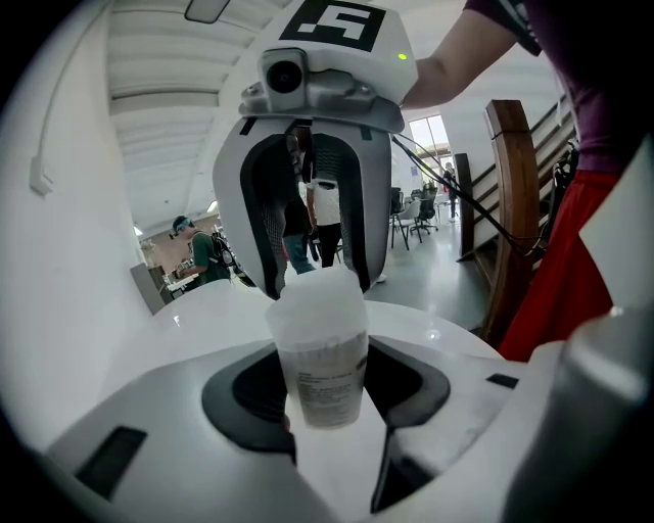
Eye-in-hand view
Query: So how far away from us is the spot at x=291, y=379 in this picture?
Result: 6.6 centimetres
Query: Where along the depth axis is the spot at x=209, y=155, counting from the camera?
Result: 185.8 centimetres
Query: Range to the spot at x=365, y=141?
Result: 7.8 centimetres
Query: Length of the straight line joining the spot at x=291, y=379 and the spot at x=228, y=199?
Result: 10.2 centimetres
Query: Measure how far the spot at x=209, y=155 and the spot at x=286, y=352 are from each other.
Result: 312.1 centimetres
